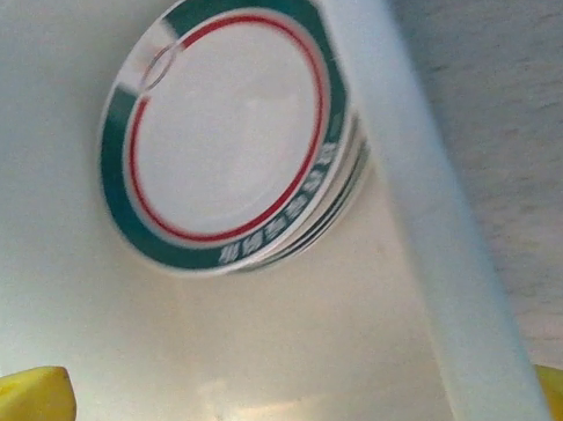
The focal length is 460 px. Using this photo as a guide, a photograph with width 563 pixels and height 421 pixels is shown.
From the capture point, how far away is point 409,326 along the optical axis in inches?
10.01

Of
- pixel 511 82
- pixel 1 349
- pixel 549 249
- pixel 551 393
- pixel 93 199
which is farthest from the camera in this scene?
pixel 93 199

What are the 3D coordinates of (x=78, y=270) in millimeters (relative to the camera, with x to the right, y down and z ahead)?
(-152, 45, 336)

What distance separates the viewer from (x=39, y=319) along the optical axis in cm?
31.3

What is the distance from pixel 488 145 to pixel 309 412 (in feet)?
0.619

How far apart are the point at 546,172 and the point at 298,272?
0.152 m

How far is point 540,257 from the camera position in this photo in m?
0.228

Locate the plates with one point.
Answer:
[226, 124]

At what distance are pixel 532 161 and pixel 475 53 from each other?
2.85 inches

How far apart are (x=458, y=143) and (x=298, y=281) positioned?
0.127 m

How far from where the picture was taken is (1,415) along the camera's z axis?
7.1cm

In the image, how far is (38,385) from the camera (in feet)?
0.267

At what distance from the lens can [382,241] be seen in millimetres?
270

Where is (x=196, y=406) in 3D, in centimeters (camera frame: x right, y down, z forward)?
(-6.0, 13.9, 31.6)

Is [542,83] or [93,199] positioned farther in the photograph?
[93,199]

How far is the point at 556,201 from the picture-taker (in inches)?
9.04

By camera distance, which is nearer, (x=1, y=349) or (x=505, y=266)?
(x=505, y=266)

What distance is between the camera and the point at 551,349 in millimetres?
218
